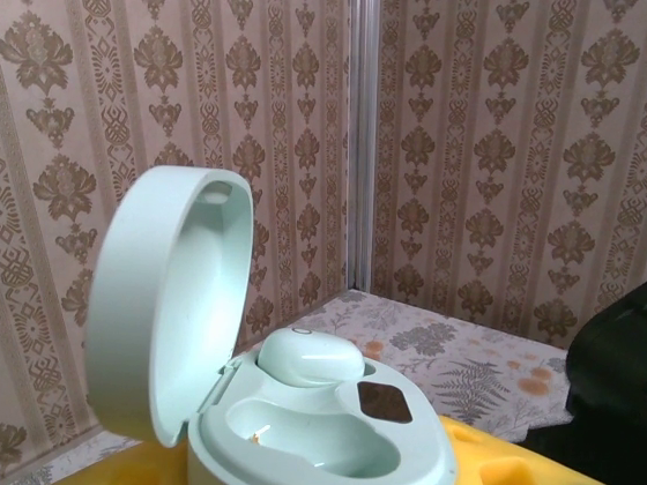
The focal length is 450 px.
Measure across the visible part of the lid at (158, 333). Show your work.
Actual span ≈ 3.6 cm
Edge pixels: (135, 437), (197, 168)
Apparent span = sqrt((197 - 135)^2 + (437 - 168)^2) = 276 px
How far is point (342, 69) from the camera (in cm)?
82.7
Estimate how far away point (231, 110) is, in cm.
65.6
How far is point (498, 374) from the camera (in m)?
0.66
